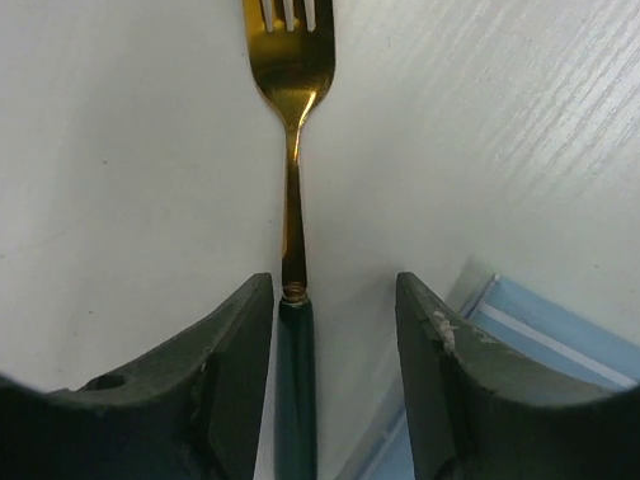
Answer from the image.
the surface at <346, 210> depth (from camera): 6 inches
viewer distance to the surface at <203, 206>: 6 inches
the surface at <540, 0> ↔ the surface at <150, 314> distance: 6 inches
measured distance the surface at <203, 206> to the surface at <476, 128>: 3 inches
